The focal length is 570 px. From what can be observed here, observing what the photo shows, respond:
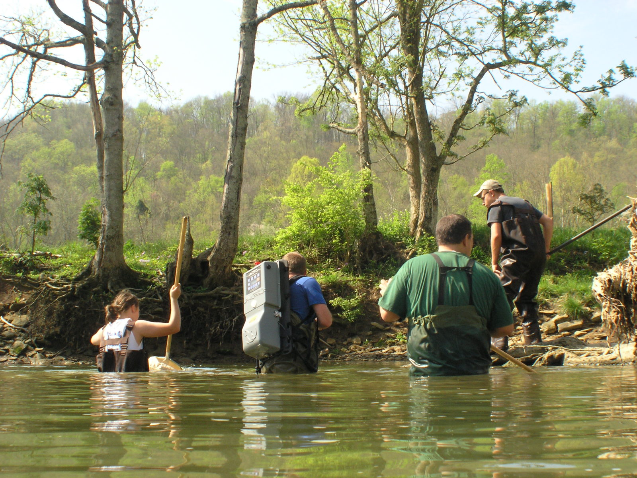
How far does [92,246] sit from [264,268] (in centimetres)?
1255

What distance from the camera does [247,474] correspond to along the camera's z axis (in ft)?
5.93

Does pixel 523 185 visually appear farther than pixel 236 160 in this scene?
Yes

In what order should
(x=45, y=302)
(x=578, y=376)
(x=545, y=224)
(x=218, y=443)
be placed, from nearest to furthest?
1. (x=218, y=443)
2. (x=578, y=376)
3. (x=545, y=224)
4. (x=45, y=302)

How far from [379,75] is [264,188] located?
40.9 meters

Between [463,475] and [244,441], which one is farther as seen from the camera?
[244,441]

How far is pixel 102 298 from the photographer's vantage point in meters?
12.6

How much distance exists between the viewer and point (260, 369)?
22.0 feet

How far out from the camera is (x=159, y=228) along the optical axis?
55625mm

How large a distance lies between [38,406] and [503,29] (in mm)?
16436

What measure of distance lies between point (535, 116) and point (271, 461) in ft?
229

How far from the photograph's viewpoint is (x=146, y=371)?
6793mm

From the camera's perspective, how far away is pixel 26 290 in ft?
46.0

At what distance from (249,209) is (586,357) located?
5161cm

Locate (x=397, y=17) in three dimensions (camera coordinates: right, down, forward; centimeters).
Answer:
(249, -697, 1809)

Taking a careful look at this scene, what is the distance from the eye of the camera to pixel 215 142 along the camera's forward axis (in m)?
71.2

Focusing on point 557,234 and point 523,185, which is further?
point 523,185

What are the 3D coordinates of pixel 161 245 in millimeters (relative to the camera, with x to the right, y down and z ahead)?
(-5003, 196, 18266)

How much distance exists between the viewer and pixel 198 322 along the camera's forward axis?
1275 centimetres

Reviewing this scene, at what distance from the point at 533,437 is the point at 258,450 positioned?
1.14m

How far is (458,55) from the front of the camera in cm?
1719

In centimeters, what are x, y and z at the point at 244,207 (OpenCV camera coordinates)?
(-749, -321, 5831)

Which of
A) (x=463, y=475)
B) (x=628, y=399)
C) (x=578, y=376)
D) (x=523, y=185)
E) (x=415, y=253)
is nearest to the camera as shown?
(x=463, y=475)
